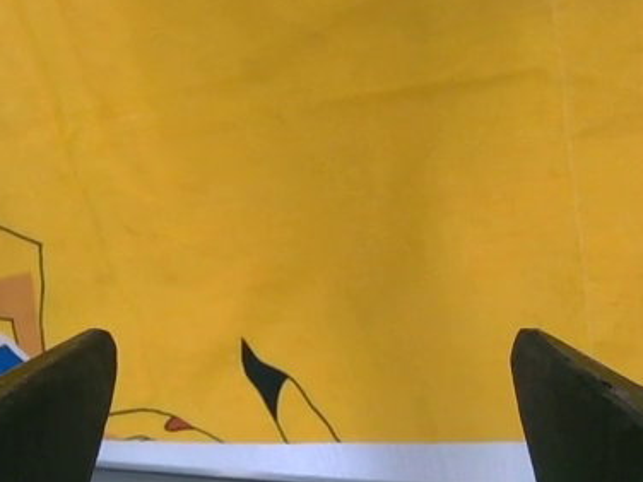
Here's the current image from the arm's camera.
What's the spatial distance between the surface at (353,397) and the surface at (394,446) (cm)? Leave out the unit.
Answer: 4.0
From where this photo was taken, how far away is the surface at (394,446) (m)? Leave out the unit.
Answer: 0.374
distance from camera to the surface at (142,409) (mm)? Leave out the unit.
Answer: 417
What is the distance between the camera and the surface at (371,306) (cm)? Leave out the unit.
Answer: 33.2
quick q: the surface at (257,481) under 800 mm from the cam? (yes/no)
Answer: yes
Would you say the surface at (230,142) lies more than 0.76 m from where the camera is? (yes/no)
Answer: no
